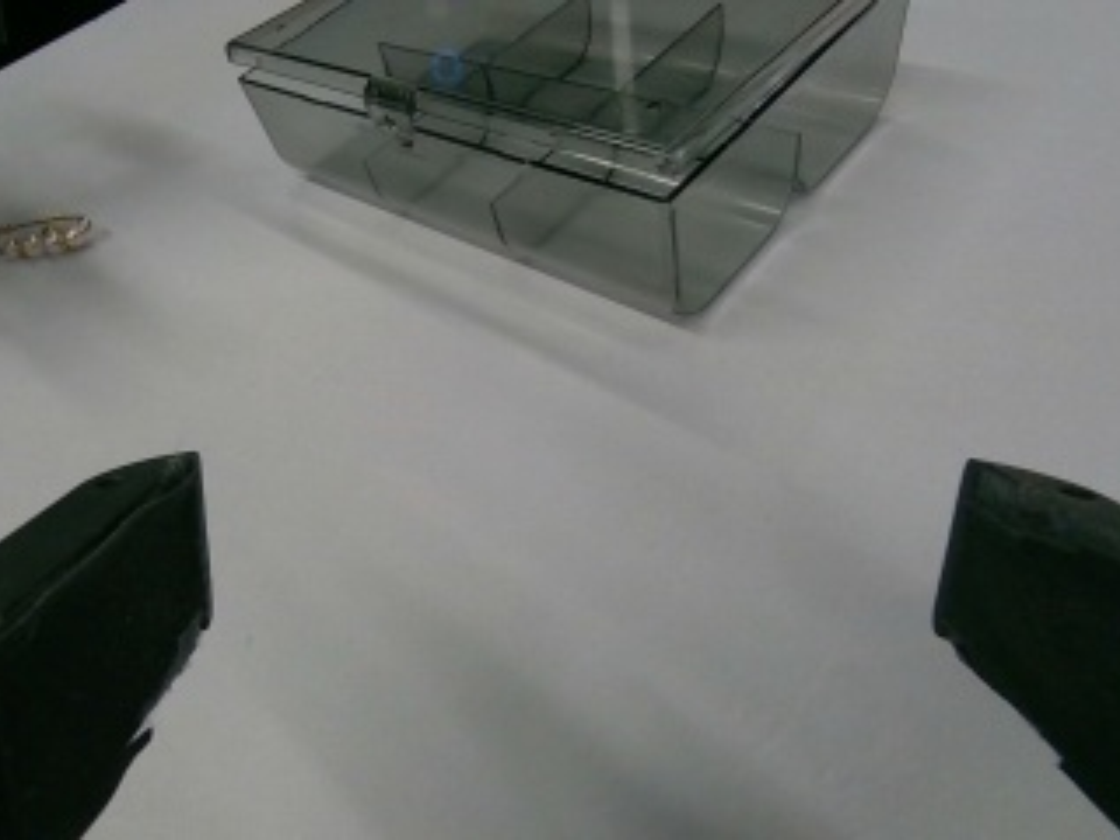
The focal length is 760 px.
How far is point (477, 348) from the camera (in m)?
0.222
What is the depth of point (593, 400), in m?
0.200
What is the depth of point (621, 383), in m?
0.201
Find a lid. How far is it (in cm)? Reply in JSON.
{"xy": [677, 61], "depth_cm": 25.5}
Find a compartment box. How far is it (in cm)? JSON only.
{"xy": [600, 148], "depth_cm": 17.8}
